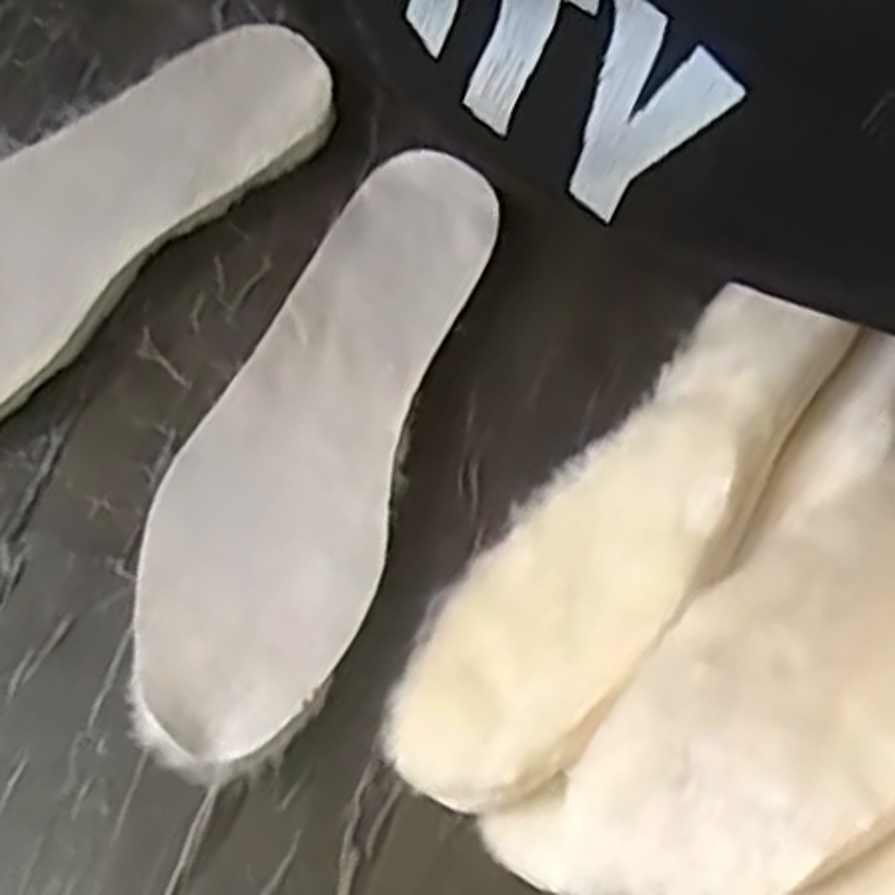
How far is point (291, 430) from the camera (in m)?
0.494
